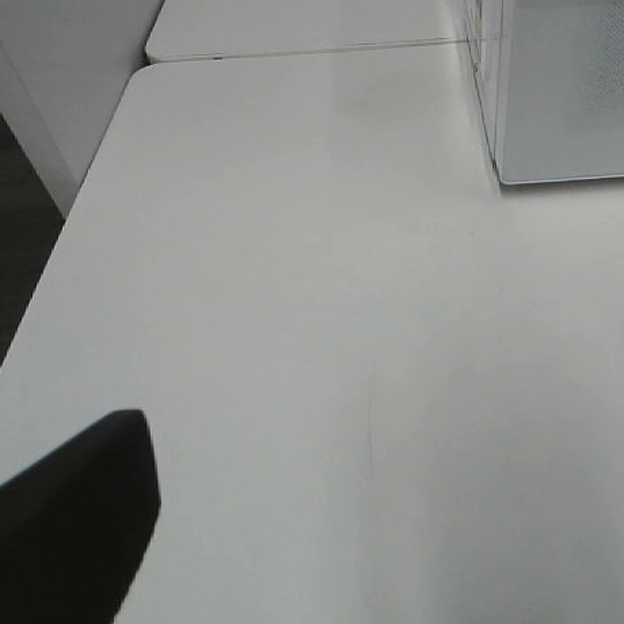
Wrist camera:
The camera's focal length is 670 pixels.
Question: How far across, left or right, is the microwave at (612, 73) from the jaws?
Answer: Best guess: 141 mm right.

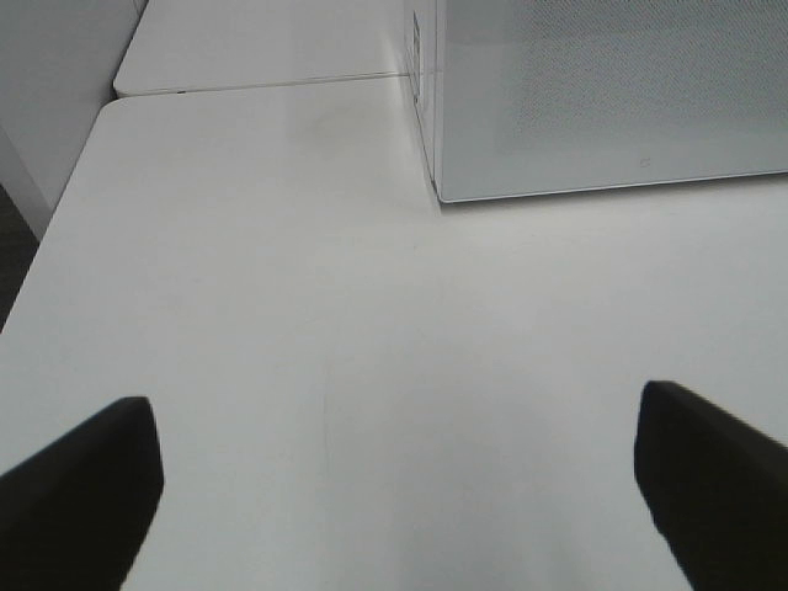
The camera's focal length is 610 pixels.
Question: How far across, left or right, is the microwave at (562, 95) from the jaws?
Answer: Best guess: 131 mm right.

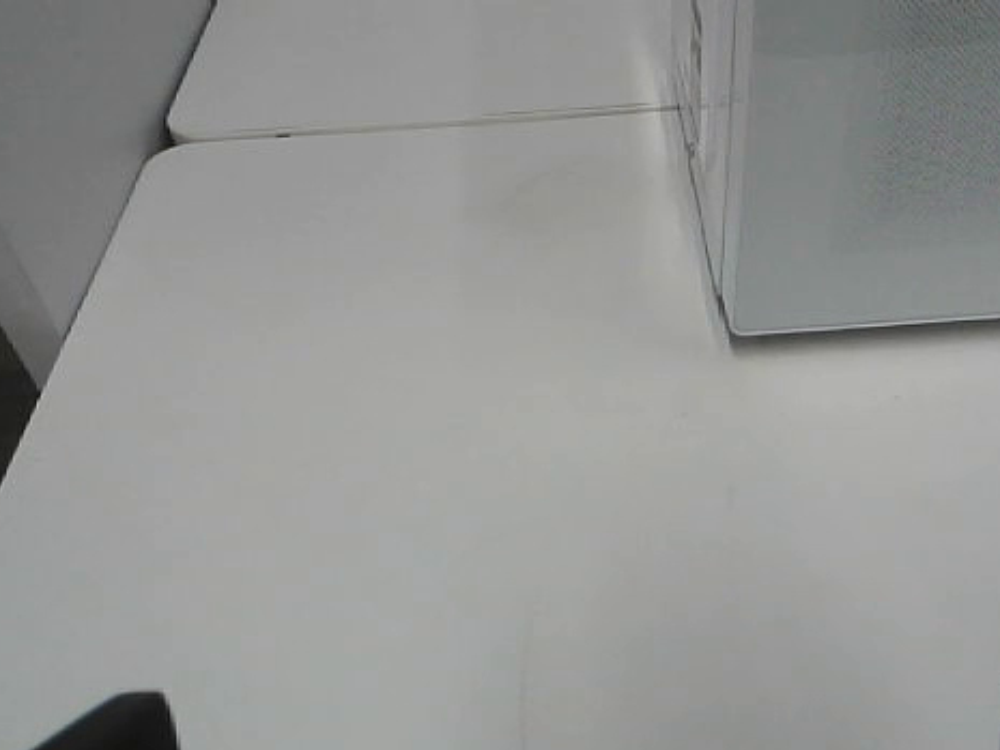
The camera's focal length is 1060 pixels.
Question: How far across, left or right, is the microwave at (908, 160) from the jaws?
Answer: Best guess: 152 mm right.

